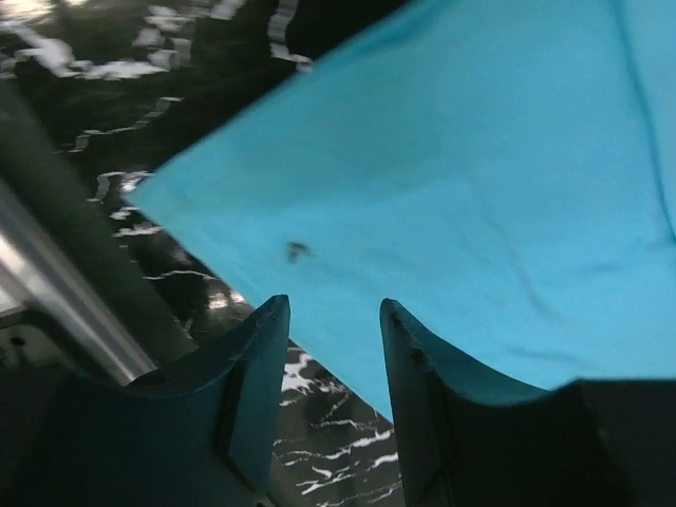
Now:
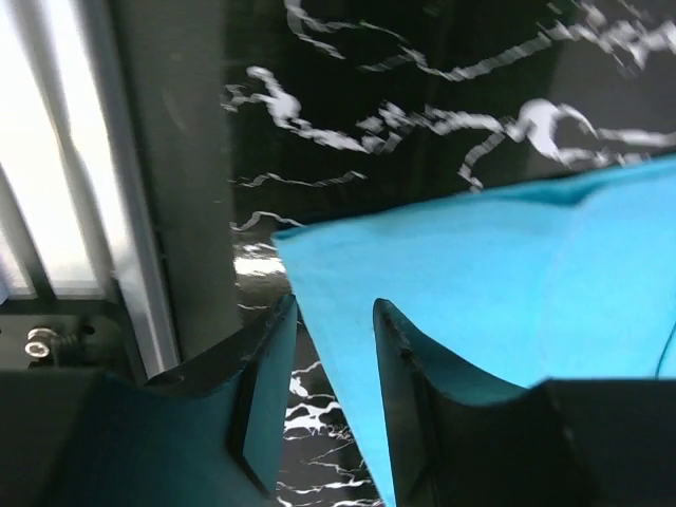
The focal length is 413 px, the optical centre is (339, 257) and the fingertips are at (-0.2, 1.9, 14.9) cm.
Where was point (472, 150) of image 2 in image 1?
[271, 23]
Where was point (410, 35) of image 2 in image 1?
out of view
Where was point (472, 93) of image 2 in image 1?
out of view
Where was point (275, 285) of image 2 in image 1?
[166, 246]
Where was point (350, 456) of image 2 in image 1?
[358, 408]
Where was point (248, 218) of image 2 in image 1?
[97, 184]
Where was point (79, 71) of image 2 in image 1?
out of view
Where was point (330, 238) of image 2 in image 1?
[183, 176]
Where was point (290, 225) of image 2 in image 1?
[141, 178]
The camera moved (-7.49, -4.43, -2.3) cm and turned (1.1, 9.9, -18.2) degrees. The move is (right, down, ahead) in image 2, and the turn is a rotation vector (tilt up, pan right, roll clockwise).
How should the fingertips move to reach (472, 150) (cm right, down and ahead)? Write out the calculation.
In image 1: (271, 23)
Lens distortion: small
Without the rotation = (271, 23) rotated by (-1.1, -9.9, 18.2) degrees = (276, 6)
Disparity in x = 276 - 472 = -196 px
Pixels from centre = 276 - 339 = -63 px
Depth = (focal length * move right - pixels from centre * move ahead) / disparity = (413 * (-7.49) - (-63) * (-2.3)) / (-196) = (-3093.37 - 144.9) / (-196) = -3238.27 / (-196) = 16.5 cm
Right of the camera = (x - centre x) * depth / focal length = (472 - 339) * 16.5 / 413 = 5.3 cm
Down from the camera = (y - centre y) * depth / focal length = (150 - 257) * 16.5 / 413 = -4.3 cm
From the fingertips = (right, down, depth) - fingertips = (5.3, -4.3, 16.5) - (-0.2, 1.9, 14.9) = (5.5, -6.2, 1.6) cm
Is that point where the fingertips would close? no
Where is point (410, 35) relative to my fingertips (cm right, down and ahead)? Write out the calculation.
In image 1: out of view, so can't triangulate
Depth by eye: about 13.9 cm
Right of the camera = (x - centre x) * depth / focal length = (410 - 339) * 13.9 / 413 = 2.4 cm
Down from the camera = (y - centre y) * depth / focal length = (35 - 257) * 13.9 / 413 = -7.5 cm
From the fingertips = (right, down, depth) - fingertips = (2.4, -7.5, 13.9) - (-0.2, 1.9, 14.9) = (2.6, -9.4, -1.0) cm
Is that point where the fingertips would close? no
